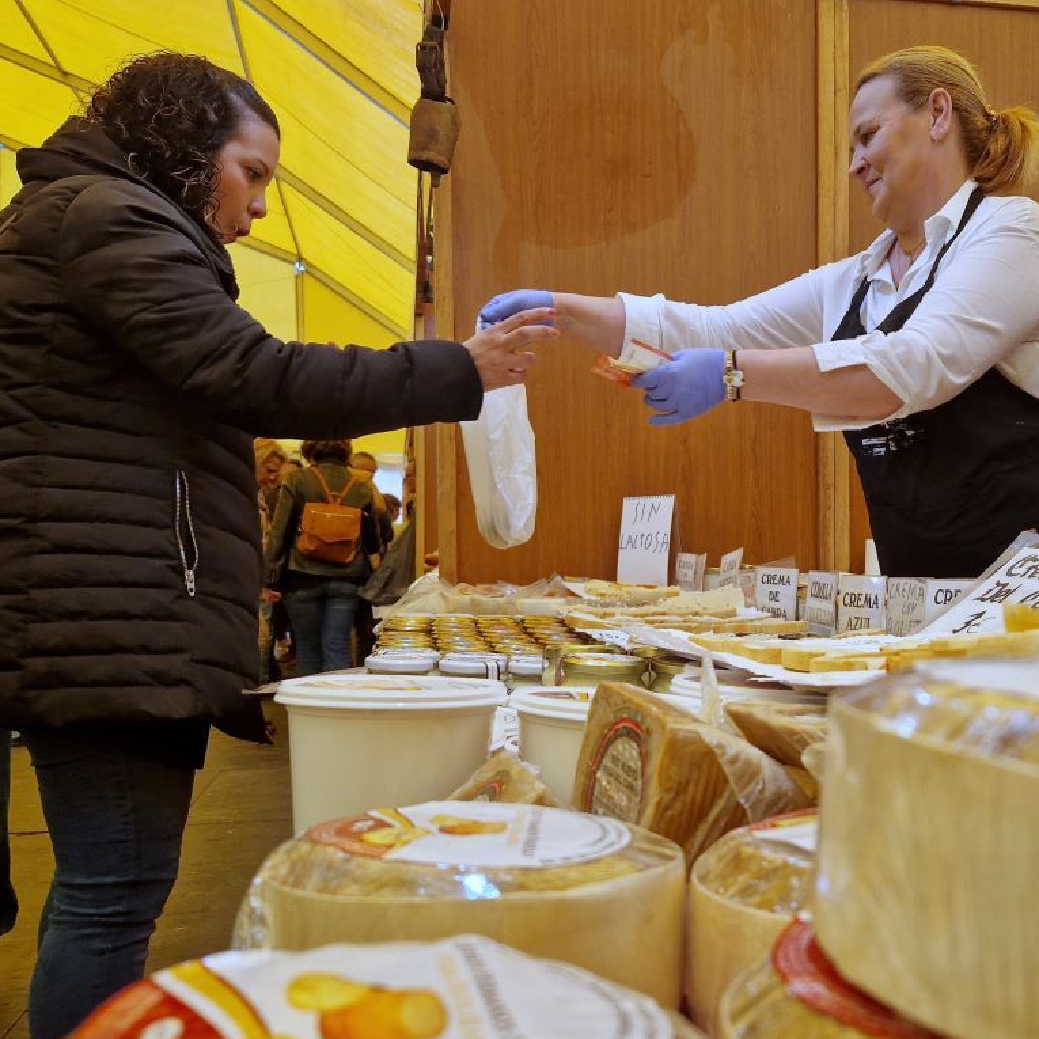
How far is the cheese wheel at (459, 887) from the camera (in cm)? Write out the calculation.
Edge pixels: (259, 866), (683, 926)
True size ≈ 23.1 cm
Size in the image = √((683 - 259)² + (926 - 866)²) = 428 px
Focal length ≈ 1060 px
Depth = focal length × true size / size in the image = 1060 × 23.1 / 428 = 57.2 cm
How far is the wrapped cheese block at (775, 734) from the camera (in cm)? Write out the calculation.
Edge pixels: (725, 713), (827, 718)
True size ≈ 8.1 cm
Size in the image = √((827 - 725)² + (718 - 713)²) = 102 px
Depth = focal length × true size / size in the image = 1060 × 8.1 / 102 = 84.2 cm
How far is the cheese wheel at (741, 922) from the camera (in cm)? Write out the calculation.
Edge pixels: (730, 832), (714, 1033)
True size ≈ 11.4 cm
Size in the image = √((730 - 714)² + (1033 - 832)²) = 202 px
Depth = focal length × true size / size in the image = 1060 × 11.4 / 202 = 59.8 cm
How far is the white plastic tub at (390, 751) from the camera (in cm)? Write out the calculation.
Edge pixels: (273, 698), (506, 698)
True size ≈ 22.9 cm
Size in the image = 506 - 273 = 233 px
Depth = focal length × true size / size in the image = 1060 × 22.9 / 233 = 104.2 cm
